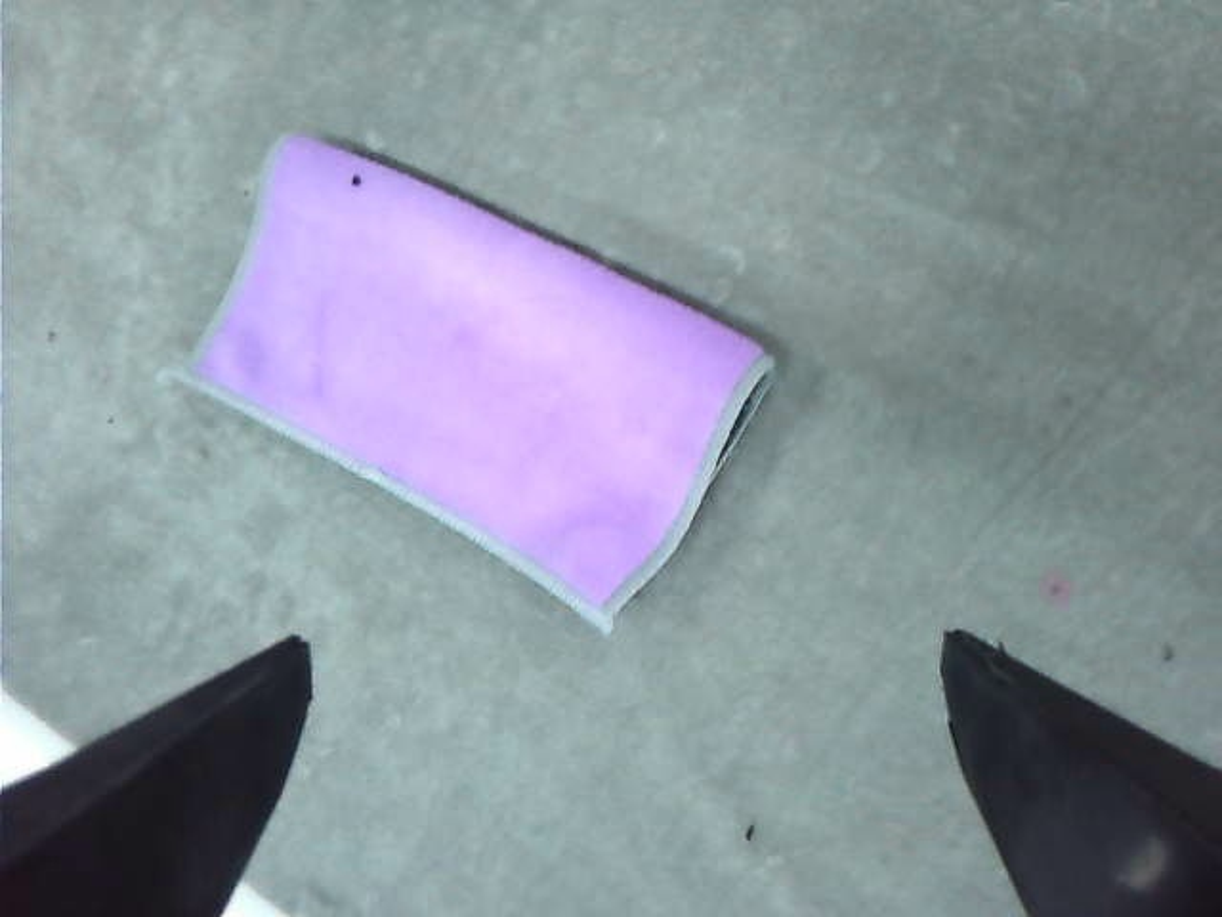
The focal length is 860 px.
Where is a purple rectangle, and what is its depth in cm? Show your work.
Location: (480, 383)
Edges: (390, 492), (545, 231)
Span in the image = √((545 - 390)² + (492 - 231)²) = 304 px
True span ≈ 12.3 cm
Depth = focal length × true span / span in the image = 860 × 12.3 / 304 = 34.8 cm
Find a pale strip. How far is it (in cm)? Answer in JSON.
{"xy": [21, 755], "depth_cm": 39.0}
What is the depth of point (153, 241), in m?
0.41
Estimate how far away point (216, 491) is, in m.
0.38
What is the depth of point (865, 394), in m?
0.31
